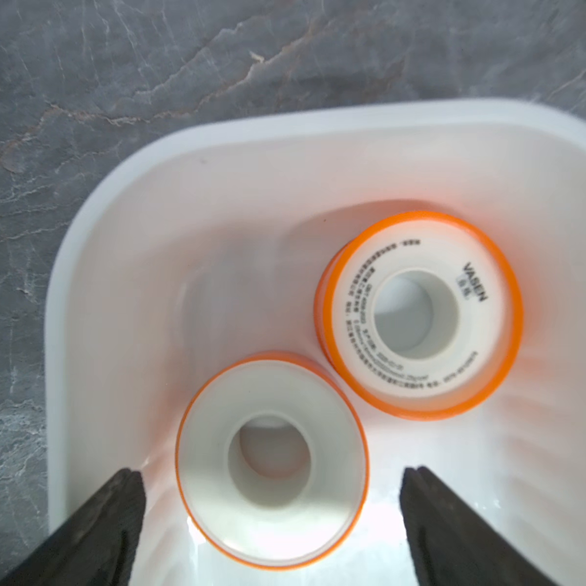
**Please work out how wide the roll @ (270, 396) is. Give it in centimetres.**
Probably around 7 centimetres.

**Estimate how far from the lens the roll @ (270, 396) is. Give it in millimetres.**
Estimated at 119 millimetres.

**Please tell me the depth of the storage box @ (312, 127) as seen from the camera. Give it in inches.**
3 inches or so.

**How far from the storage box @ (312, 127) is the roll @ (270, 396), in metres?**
I get 0.08 metres.

